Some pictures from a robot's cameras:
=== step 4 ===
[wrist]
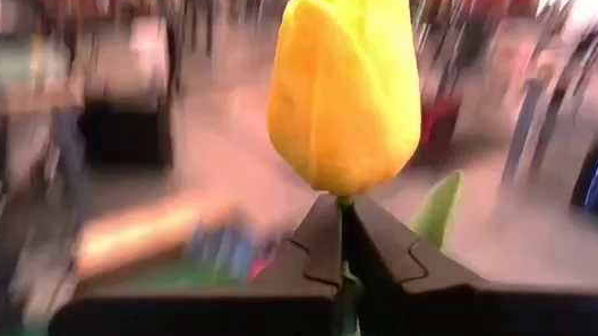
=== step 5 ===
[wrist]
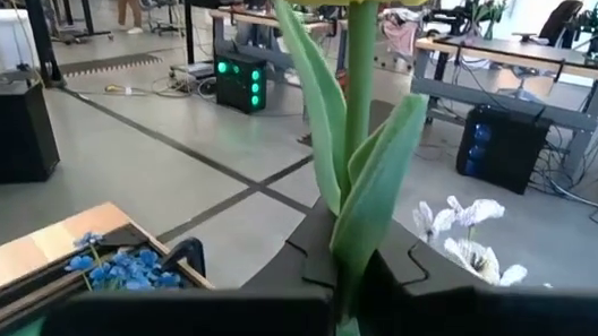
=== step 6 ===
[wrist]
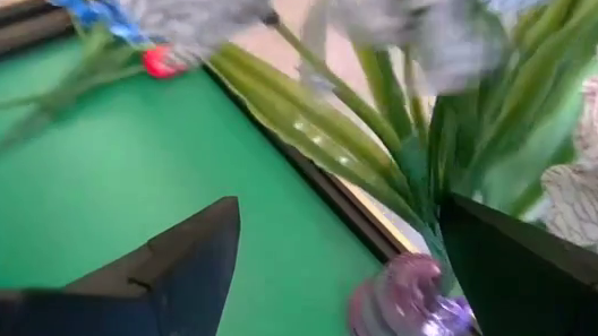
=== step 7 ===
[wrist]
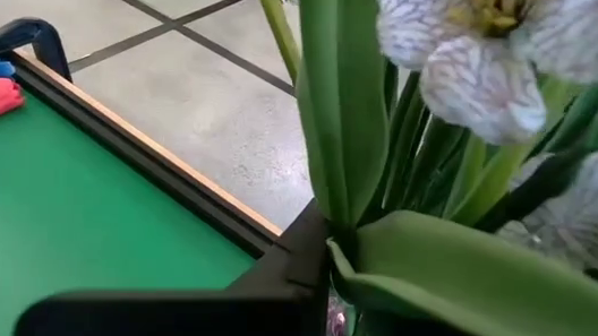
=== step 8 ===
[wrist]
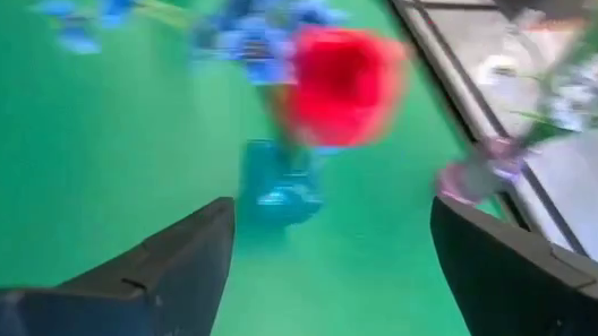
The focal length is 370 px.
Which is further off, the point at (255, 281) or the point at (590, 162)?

the point at (590, 162)

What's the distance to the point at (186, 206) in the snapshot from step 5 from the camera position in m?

2.25 meters

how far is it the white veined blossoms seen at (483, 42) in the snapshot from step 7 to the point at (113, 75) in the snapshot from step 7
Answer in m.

1.94 meters

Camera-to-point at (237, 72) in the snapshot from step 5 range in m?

3.64 meters

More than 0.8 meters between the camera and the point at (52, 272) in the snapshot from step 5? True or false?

false

